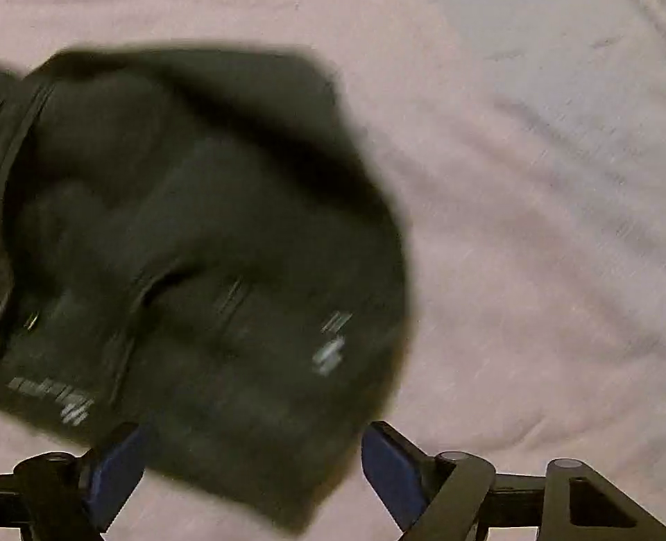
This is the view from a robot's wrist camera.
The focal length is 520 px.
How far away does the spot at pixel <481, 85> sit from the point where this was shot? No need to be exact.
It's 32 centimetres away.

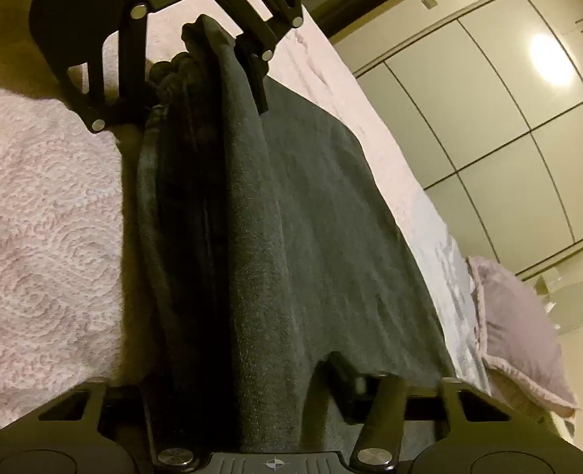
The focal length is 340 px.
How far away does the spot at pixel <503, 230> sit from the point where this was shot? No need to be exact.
It's 180 centimetres away.

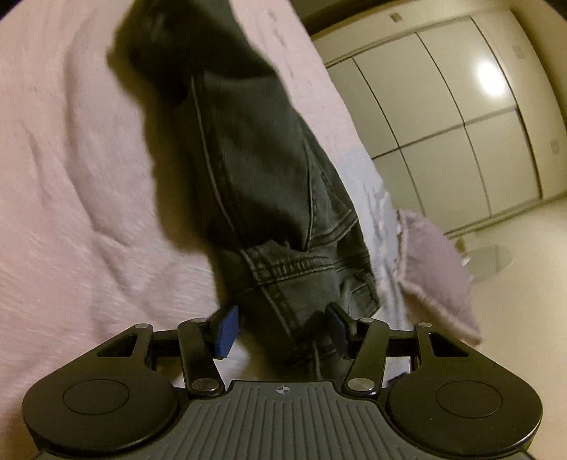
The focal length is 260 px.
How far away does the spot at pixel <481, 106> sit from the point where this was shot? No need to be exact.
It's 135 centimetres away.

